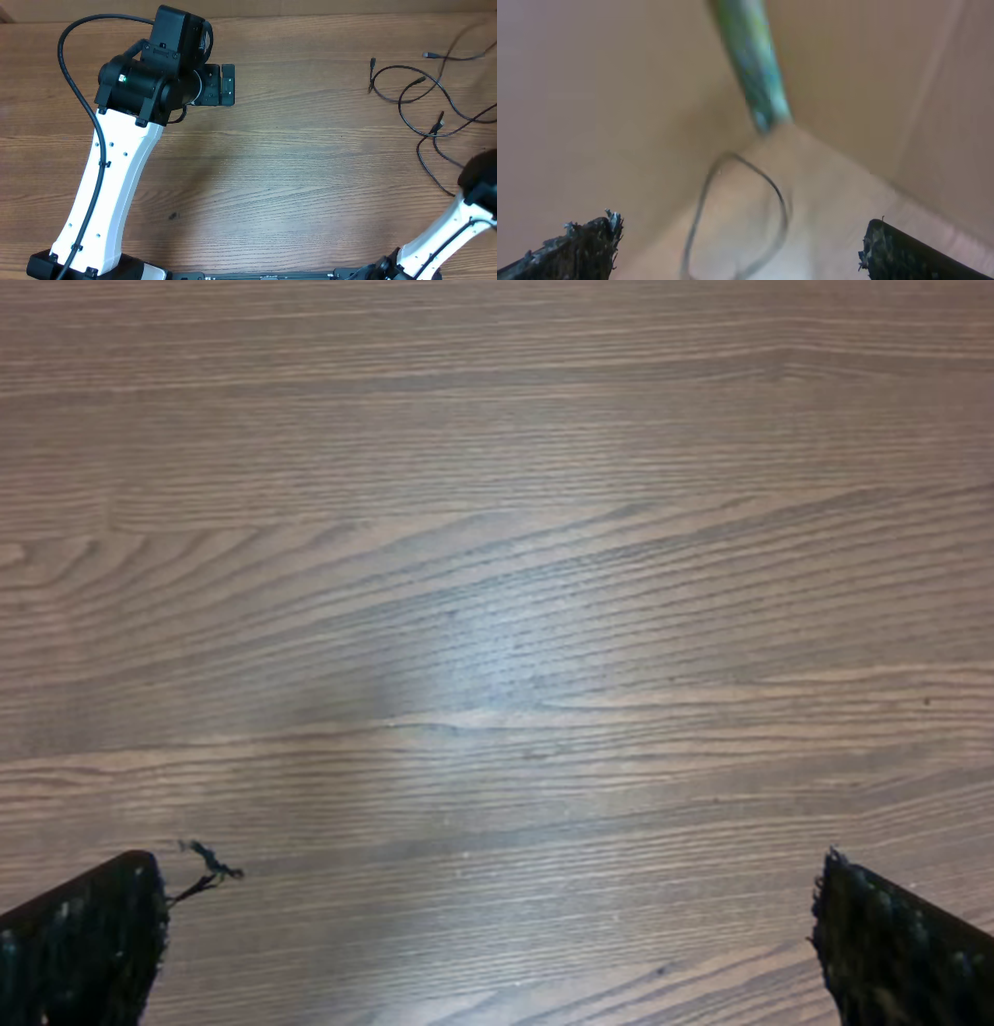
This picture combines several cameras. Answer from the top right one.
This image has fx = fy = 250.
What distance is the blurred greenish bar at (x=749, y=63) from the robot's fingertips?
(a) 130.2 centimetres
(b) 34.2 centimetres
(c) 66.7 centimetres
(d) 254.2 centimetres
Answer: b
